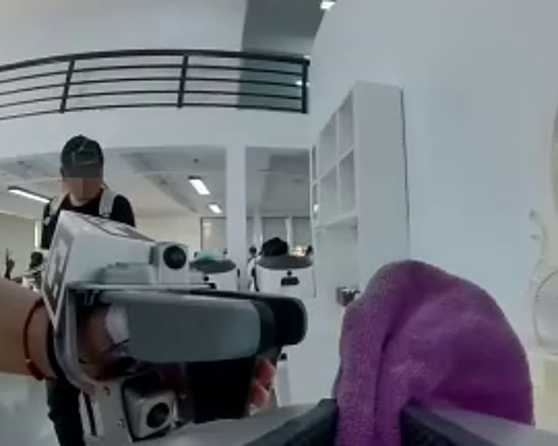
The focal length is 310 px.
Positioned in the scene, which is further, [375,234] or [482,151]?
[375,234]

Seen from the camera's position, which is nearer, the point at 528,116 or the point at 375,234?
the point at 528,116

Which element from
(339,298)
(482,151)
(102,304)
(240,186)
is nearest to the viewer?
(102,304)

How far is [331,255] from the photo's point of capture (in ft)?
6.596

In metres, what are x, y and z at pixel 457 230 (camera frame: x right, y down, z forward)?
(0.608, 0.018, 0.949)

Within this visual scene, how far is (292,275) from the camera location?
2.779 meters

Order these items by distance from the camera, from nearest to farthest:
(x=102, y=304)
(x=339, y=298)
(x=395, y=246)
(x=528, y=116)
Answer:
(x=102, y=304) → (x=528, y=116) → (x=395, y=246) → (x=339, y=298)

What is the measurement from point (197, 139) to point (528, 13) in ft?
11.373

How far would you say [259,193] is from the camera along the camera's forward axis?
4.928 metres

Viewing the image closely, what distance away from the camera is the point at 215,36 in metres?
3.921

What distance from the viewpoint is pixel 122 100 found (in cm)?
367.5

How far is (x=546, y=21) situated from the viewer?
1.732 feet

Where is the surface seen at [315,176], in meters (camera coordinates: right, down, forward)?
(0.240, -0.321, 2.142)

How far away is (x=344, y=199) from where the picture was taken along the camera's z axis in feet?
5.182

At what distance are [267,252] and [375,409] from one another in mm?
2956

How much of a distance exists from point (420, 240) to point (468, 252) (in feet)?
1.049

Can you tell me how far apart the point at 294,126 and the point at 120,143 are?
79.33 inches

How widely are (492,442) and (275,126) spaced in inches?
153.19

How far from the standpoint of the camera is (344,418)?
0.091 m

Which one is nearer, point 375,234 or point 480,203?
point 480,203

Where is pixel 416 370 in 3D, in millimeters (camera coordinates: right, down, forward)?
(47, 53, 95)

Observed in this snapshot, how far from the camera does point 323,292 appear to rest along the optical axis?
207.5 cm

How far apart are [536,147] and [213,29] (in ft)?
14.274
